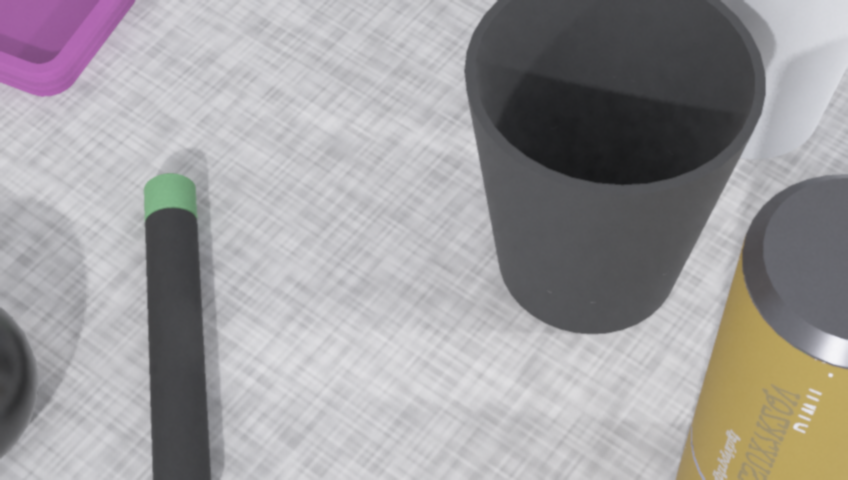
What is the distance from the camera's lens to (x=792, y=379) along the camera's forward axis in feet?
1.182

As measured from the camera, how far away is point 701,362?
49.7cm

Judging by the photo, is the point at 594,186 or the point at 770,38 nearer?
the point at 594,186

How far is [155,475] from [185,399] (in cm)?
2.4

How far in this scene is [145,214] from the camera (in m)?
0.515

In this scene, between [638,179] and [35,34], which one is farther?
[35,34]

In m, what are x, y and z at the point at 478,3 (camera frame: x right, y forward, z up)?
(0.020, 0.582, 0.086)

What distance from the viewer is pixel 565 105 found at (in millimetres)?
502

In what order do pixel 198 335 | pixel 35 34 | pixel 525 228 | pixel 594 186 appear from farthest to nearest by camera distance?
pixel 35 34
pixel 198 335
pixel 525 228
pixel 594 186

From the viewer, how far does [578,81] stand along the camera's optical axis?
49.6cm

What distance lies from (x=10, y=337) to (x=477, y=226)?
0.157 m

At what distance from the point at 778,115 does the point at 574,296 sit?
0.321 feet

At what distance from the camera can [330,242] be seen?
52.3 cm

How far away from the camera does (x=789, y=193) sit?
1.212 ft

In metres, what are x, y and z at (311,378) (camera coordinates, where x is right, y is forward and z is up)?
(-0.035, 0.495, -0.043)

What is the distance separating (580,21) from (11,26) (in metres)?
0.217

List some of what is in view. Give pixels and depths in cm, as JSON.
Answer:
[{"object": "cup", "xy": [606, 127], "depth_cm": 51.0}]

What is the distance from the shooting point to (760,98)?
43.7cm
